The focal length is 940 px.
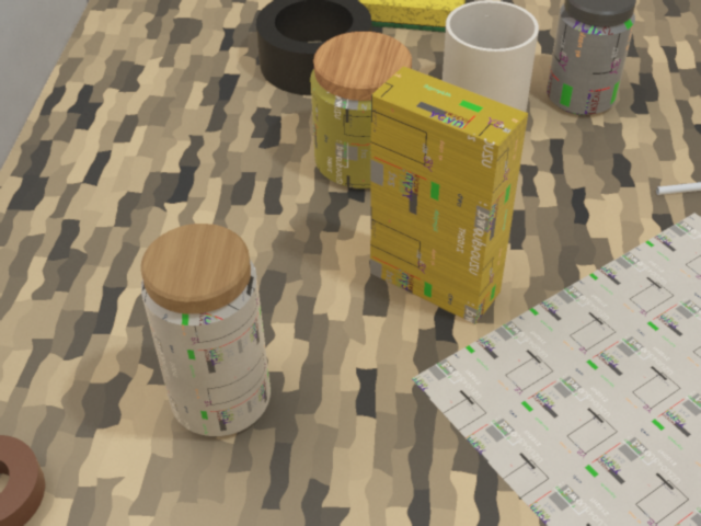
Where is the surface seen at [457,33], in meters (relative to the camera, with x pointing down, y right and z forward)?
(-0.209, 0.097, 0.859)

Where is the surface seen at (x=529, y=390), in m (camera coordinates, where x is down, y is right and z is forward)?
(0.090, 0.126, 0.665)

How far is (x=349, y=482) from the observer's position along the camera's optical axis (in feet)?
2.021

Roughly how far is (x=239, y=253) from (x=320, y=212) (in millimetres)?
238

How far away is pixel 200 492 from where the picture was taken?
612 mm

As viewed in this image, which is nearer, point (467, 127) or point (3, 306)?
point (467, 127)

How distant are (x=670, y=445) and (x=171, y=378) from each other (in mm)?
334

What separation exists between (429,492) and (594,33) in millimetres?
431

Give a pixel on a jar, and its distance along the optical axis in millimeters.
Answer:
[349, 101], 747 millimeters

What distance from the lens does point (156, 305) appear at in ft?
1.829

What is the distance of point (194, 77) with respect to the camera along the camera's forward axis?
930mm

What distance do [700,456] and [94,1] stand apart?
0.772 m

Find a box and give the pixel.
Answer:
(443, 190)

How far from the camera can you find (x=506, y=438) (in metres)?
0.637

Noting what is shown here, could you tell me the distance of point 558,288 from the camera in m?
0.731

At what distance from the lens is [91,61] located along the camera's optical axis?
95.0cm

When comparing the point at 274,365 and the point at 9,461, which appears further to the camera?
the point at 274,365

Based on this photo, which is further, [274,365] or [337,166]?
[337,166]

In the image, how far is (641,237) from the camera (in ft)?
2.523

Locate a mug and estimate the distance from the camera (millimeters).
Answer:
(491, 66), 807 millimeters
